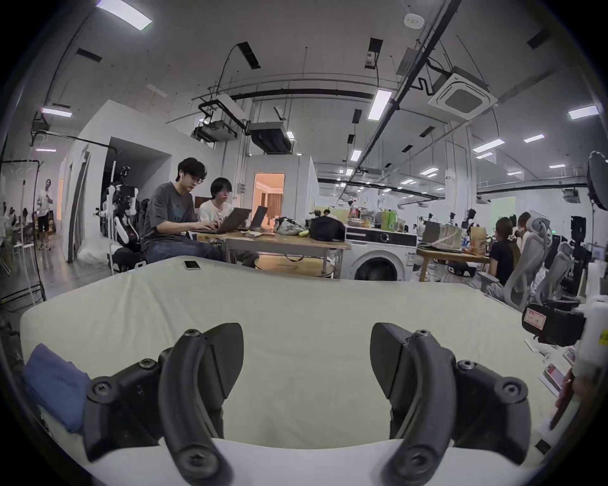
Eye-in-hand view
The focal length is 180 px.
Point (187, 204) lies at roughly 1.27 m from the camera.
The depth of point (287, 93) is 3.01 m.
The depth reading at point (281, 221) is 1.38 m.
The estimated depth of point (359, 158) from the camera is 7.09 m.
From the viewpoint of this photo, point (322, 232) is 1.22 m away.
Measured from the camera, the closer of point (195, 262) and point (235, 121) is point (195, 262).
